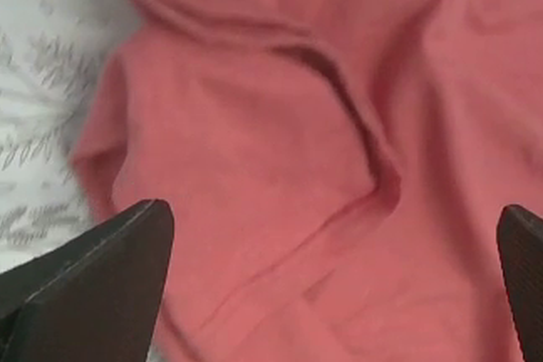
**Before grasping the dusty rose t-shirt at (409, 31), should you move the gripper right? Yes or no?**
yes

**How far to go forward till I'm level with the dusty rose t-shirt? No need to be exact.**
17 centimeters

